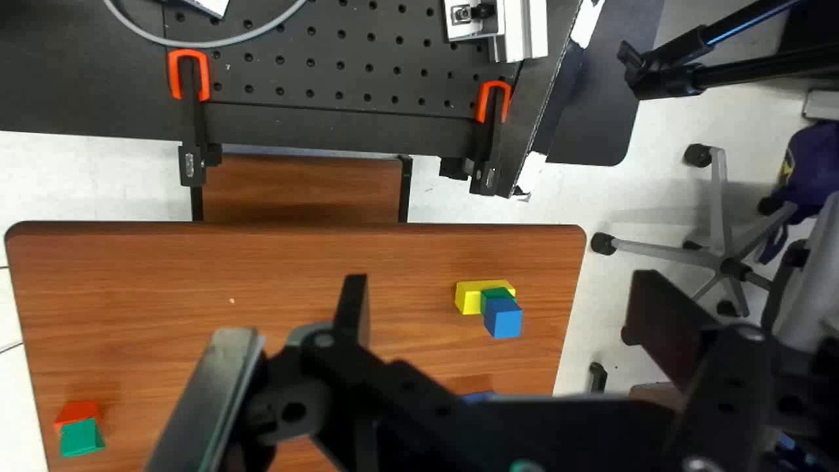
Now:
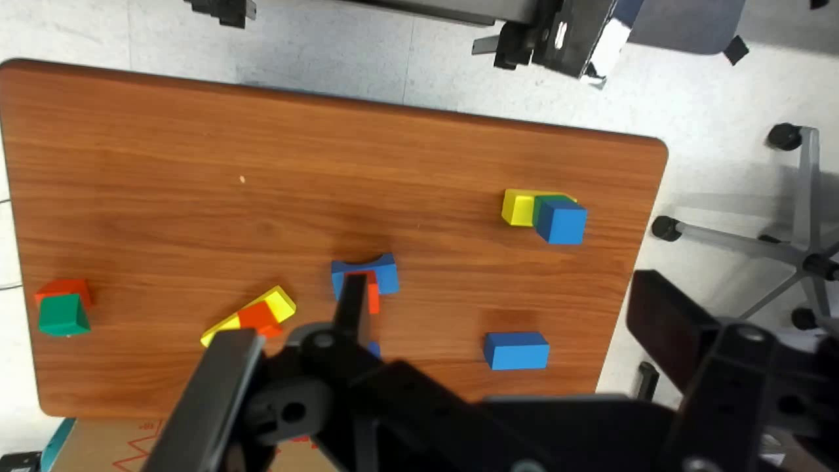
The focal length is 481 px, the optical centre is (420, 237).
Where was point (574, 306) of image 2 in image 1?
[521, 365]
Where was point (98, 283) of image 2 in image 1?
[107, 401]
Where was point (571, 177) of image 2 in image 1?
[509, 266]
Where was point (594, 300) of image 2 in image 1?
[536, 359]
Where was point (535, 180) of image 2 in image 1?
[480, 272]
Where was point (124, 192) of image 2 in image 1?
[127, 324]
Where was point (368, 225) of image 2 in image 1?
hidden
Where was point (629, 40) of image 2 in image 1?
[547, 161]
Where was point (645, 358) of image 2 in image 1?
[596, 359]
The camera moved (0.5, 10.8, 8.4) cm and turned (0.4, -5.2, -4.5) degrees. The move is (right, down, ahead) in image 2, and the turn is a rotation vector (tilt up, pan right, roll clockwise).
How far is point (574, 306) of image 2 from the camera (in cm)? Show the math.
Same point in image 1: (521, 365)
Lens distortion: small
Corrected for the turn = (521, 365) rotated by (-0.4, 5.2, 4.5) degrees = (557, 381)
Disparity in y = 381 - 306 = 75 px
Pixels from centre = 381 - 237 = 144 px
Depth = (focal length * move down - pixels from centre * move ahead) / disparity = (481 * 10.8 - 144 * 8.4) / 75 = (5194.8 - 1209.6) / 75 = 3985.2 / 75 = 53.1 cm
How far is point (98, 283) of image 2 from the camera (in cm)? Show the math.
Same point in image 1: (107, 401)
Lens distortion: small
Corrected for the turn = (107, 401) rotated by (-0.4, 5.2, 4.5) degrees = (154, 374)
Disparity in y = 374 - 283 = 91 px
Pixels from centre = 374 - 237 = 137 px
Depth = (focal length * move down - pixels from centre * move ahead) / disparity = (481 * 10.8 - 137 * 8.4) / 91 = (5194.8 - 1150.8) / 91 = 4044 / 91 = 44.4 cm
